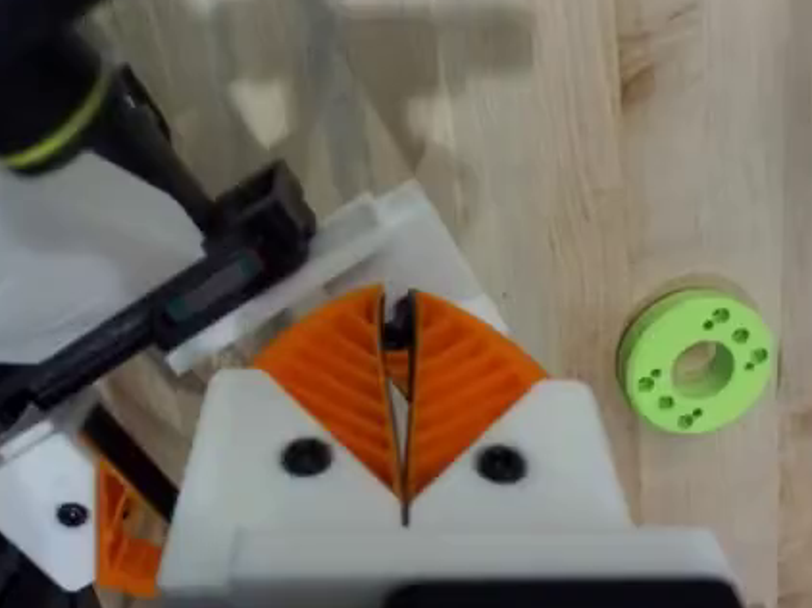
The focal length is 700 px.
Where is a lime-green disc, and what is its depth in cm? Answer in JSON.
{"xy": [695, 362], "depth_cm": 42.9}
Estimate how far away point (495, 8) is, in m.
0.357
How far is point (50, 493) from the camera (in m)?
0.222
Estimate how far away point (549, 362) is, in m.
0.422
